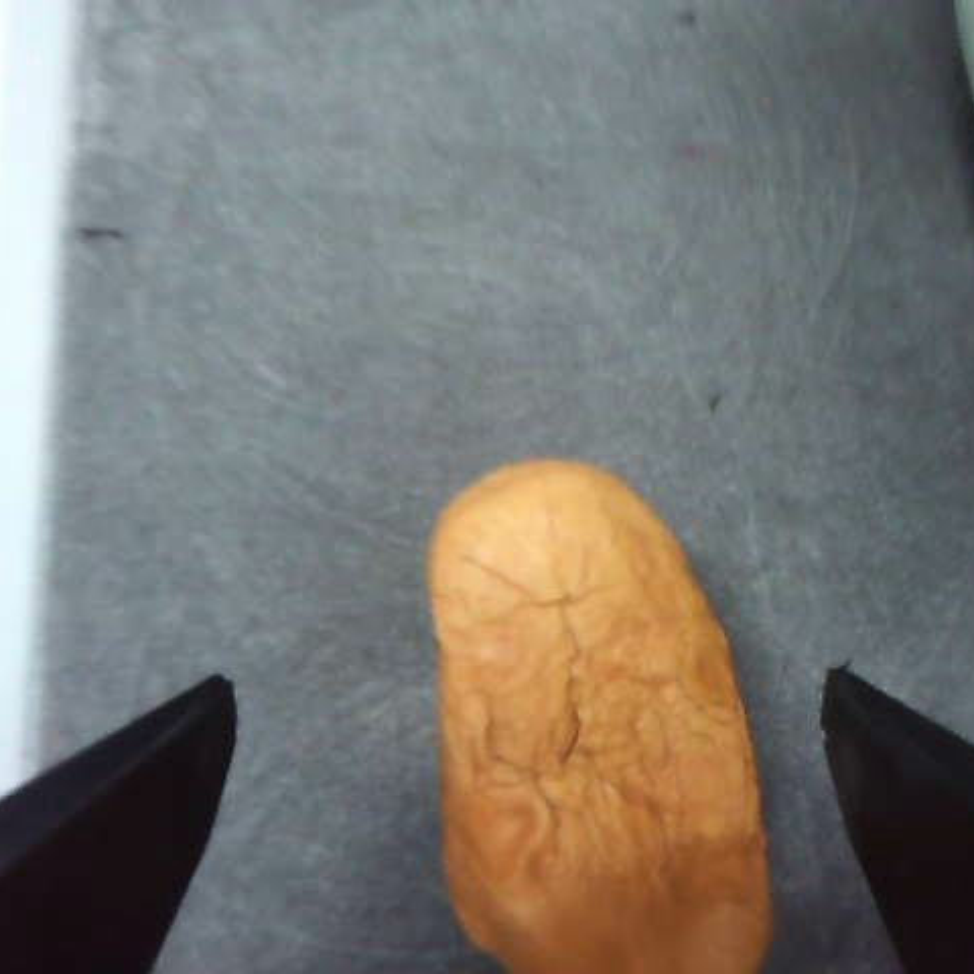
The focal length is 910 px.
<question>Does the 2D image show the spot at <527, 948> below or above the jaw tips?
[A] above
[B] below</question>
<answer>[B] below</answer>
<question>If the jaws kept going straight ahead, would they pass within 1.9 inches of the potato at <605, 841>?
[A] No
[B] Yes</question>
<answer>[B] Yes</answer>
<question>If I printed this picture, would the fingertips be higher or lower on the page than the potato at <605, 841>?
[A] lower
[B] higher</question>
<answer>[B] higher</answer>
